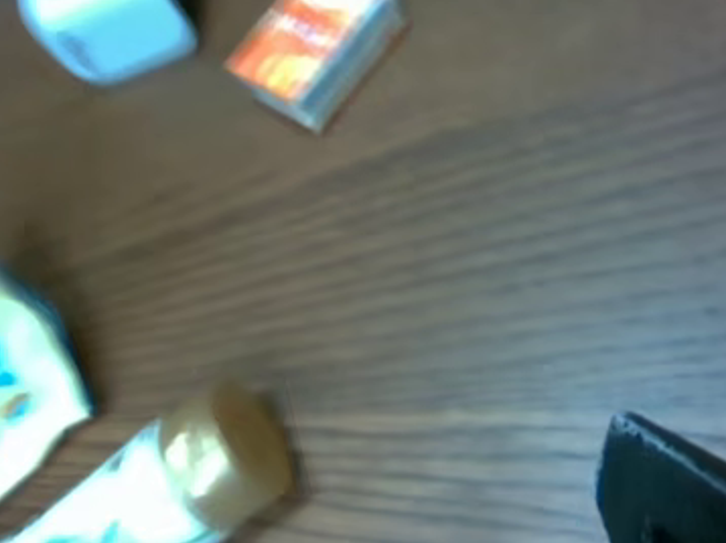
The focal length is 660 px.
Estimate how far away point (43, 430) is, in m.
0.31
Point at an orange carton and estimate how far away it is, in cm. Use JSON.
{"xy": [331, 25], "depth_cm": 30.5}
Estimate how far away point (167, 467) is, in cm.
22.5
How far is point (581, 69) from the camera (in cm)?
26.8
